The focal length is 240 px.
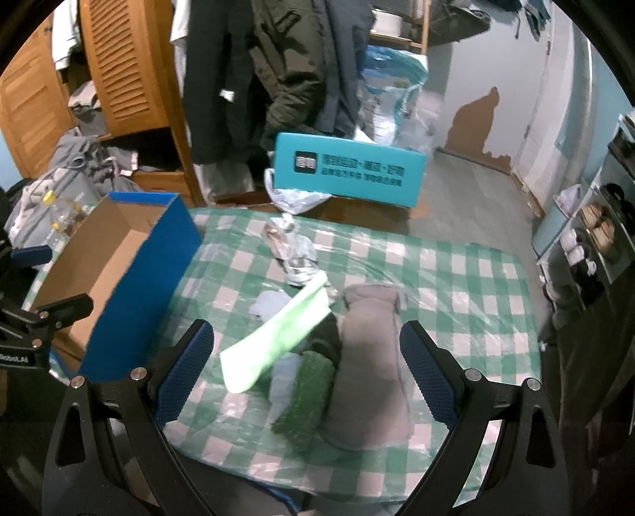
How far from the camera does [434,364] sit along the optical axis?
7.3 centimetres

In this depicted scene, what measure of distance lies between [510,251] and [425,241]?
0.890 metres

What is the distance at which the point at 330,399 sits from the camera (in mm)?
241

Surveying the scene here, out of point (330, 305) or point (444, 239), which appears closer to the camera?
point (330, 305)

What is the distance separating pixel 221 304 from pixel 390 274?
10.27 inches

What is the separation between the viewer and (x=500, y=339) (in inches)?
11.13

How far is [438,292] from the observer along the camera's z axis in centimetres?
34.7

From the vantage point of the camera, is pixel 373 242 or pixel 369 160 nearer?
pixel 373 242

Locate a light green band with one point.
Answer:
[277, 336]

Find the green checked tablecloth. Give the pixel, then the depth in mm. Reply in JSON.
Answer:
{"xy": [455, 278], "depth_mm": 355}

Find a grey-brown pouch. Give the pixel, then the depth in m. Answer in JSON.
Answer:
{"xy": [370, 358], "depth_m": 0.257}

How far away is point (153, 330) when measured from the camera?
0.298 meters

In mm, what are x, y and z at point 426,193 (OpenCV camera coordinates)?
(586, -311, 1083)

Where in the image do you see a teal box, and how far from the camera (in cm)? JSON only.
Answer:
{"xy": [348, 174], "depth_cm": 52.3}

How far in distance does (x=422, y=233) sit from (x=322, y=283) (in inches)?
30.14

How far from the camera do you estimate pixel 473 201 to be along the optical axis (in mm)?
1058

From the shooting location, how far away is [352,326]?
0.920 feet

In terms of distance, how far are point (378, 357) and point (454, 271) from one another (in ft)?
0.709

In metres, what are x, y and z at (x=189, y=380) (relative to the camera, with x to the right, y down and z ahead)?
(-0.046, 0.048, 0.079)

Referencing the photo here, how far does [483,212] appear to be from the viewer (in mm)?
1013

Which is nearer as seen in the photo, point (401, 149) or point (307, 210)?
point (401, 149)
